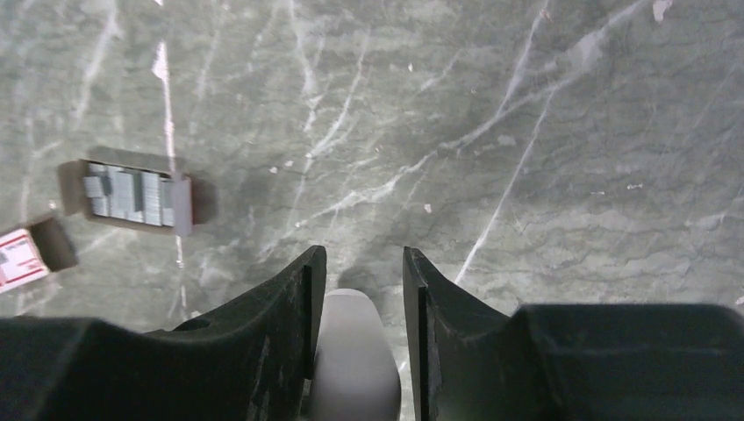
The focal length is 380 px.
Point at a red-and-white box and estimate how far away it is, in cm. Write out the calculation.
Position in the image: (24, 267)
Edges: (7, 233), (25, 283)
Size in pixels = sqrt((25 - 7)^2 + (283 - 233)^2) = 53 px
Actual size: about 3.7 cm
Depth = focal length * actual size / size in pixels = 380 * 3.7 / 53 = 26.5 cm
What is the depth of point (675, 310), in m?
0.035
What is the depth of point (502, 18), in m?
0.185
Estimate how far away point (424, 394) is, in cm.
8.7
